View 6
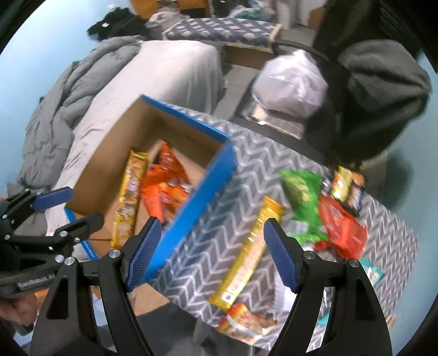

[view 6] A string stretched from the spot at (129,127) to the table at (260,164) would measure 277 mm.
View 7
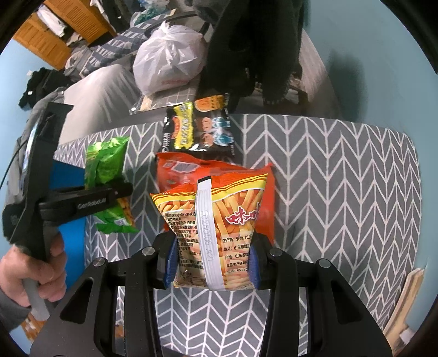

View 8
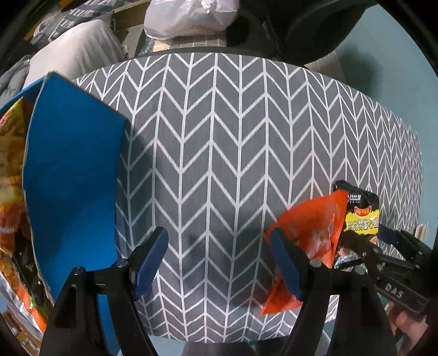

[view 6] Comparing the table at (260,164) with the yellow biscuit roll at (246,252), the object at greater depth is the table.
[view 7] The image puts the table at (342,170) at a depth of 165 mm.
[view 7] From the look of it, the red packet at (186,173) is 191 mm from the camera.
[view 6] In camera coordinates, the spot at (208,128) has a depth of 233 mm.
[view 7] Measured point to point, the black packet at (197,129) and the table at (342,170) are 190 mm apart.
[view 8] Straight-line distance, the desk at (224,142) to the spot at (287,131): 49 mm.
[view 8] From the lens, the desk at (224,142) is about 116 mm away.
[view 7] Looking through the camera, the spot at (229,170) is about 178 mm away.
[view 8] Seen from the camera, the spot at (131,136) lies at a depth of 117 mm.
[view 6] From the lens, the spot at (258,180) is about 305 mm away.
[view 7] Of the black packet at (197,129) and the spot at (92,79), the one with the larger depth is the spot at (92,79).
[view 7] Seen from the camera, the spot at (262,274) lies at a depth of 66 mm.
